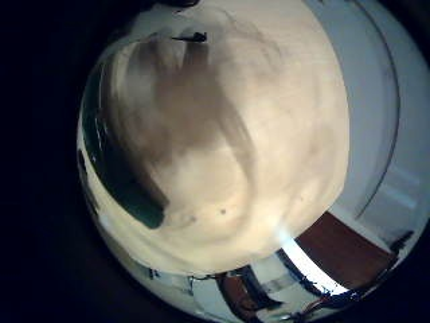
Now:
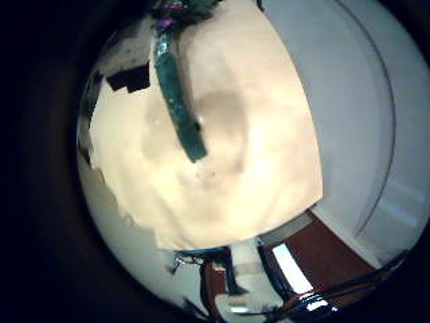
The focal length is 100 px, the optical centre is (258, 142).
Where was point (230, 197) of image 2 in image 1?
[253, 231]
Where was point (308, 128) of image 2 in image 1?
[345, 113]
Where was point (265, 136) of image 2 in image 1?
[308, 127]
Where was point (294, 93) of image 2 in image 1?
[332, 63]
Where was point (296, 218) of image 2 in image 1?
hidden
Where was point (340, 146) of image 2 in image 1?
hidden
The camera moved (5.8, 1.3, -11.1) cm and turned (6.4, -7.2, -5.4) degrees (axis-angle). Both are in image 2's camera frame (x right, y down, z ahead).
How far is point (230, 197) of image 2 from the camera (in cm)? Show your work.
Same point in image 1: (253, 231)
Lens distortion: too large to triangulate
Estimated depth ≈ 21.2 cm
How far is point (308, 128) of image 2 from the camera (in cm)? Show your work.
Same point in image 1: (345, 113)
Lens distortion: too large to triangulate
Estimated depth ≈ 24.1 cm
